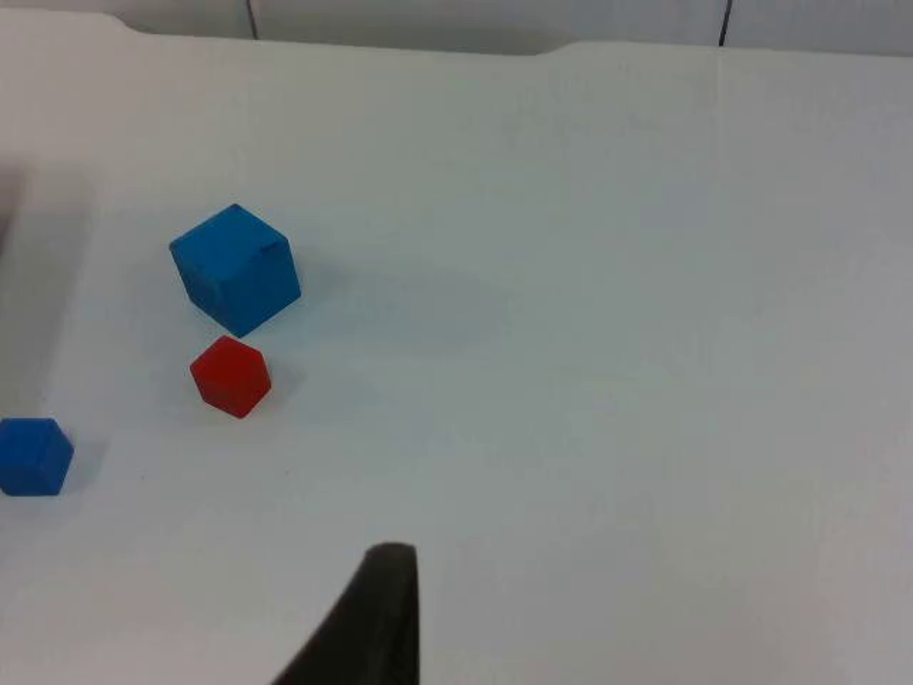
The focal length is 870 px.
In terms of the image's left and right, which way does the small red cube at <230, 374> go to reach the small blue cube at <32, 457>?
left
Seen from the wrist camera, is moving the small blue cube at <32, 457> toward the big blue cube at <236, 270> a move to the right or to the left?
right
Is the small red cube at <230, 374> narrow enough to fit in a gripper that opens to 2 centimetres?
no
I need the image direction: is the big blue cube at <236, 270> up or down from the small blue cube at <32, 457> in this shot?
up
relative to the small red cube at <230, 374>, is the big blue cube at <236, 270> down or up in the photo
up
